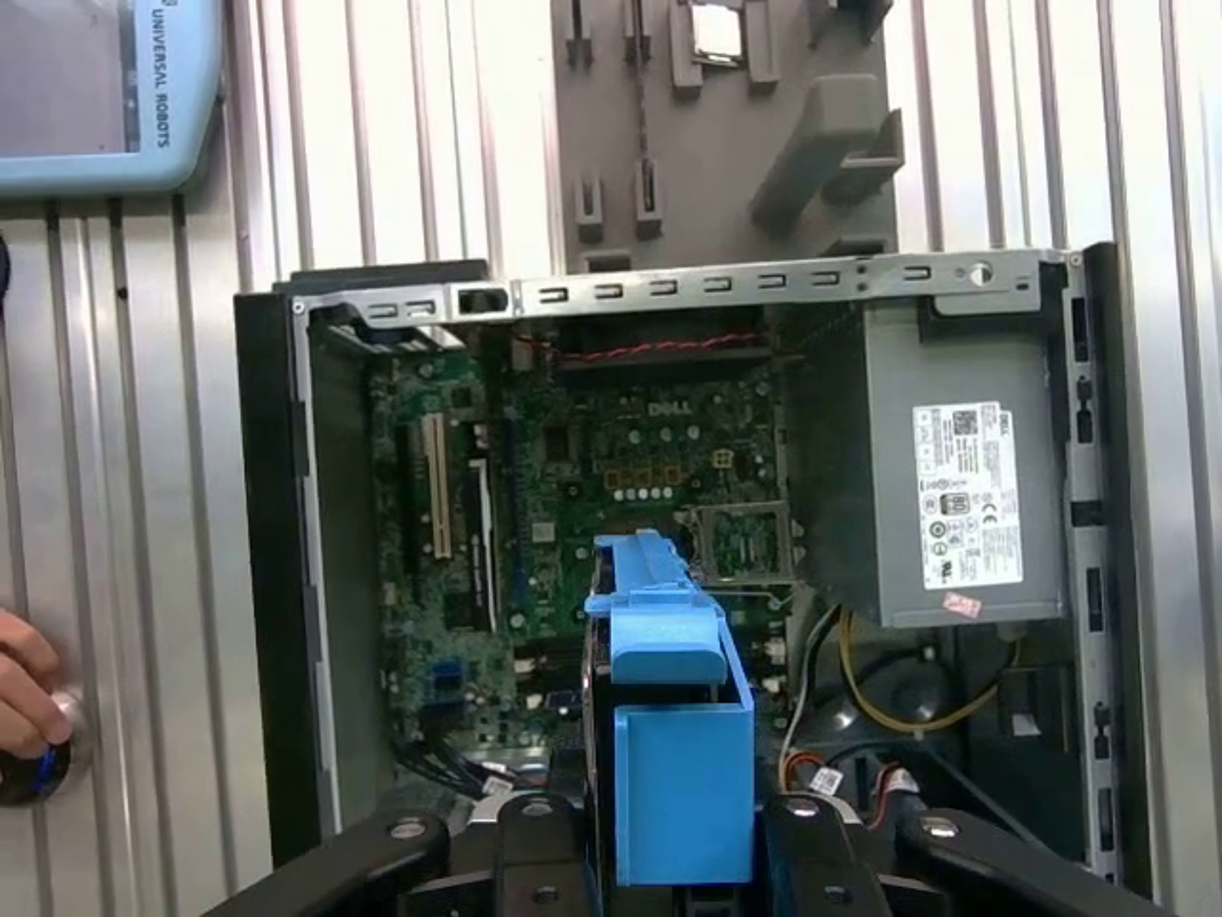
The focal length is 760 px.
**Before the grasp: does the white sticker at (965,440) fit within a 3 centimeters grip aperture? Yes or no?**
no

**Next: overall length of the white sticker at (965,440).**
7.7 centimeters

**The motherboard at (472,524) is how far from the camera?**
39.1 centimeters

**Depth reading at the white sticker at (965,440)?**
32.0 centimeters

